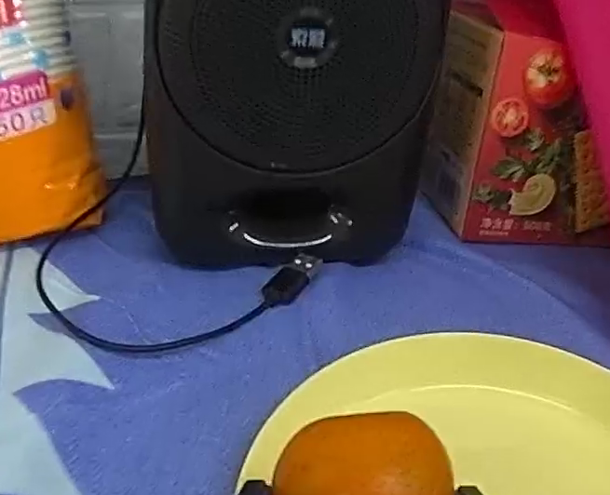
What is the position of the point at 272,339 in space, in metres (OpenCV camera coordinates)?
(-0.013, 0.037, 0.279)

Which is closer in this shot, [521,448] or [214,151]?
[521,448]

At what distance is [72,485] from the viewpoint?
8.11 inches

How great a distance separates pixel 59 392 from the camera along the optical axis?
0.778 feet

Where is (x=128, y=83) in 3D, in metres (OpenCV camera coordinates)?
(-0.103, -0.098, 0.392)

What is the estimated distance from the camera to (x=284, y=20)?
26.6 cm

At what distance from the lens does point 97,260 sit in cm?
31.4

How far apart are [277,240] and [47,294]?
10.6cm

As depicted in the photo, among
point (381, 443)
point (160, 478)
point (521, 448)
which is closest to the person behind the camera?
point (381, 443)

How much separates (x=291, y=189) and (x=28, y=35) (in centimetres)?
14.0

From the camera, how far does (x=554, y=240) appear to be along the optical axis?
36.2 centimetres

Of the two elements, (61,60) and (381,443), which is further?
(61,60)

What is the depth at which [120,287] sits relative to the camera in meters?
0.297

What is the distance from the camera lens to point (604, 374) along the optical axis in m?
0.252

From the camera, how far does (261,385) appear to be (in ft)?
0.841

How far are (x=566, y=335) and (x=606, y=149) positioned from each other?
0.285 feet

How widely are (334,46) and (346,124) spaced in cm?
3.4

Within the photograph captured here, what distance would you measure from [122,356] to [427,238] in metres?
0.169

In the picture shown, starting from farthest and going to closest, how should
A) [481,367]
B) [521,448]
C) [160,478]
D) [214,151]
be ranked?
[214,151], [481,367], [521,448], [160,478]

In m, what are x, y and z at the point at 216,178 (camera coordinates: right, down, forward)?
(-0.038, -0.030, 0.294)

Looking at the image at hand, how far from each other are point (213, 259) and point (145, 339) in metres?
0.059

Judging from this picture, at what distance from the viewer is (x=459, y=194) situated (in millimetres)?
354
